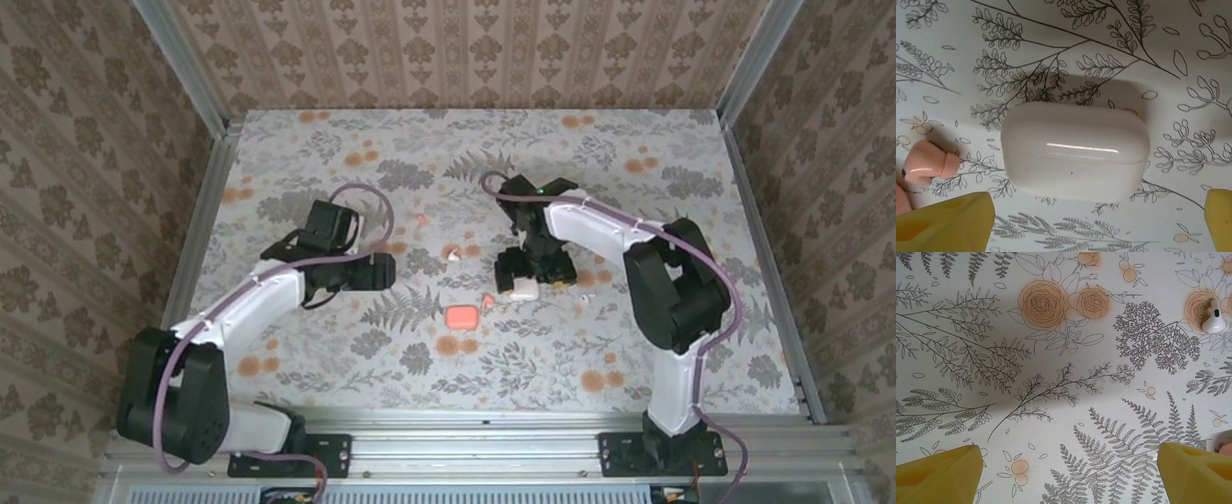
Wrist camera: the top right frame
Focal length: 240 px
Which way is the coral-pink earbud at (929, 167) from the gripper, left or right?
left

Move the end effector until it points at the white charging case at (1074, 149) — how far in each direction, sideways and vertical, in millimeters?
left: 9 and up: 21

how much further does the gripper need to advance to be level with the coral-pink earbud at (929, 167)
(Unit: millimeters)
18

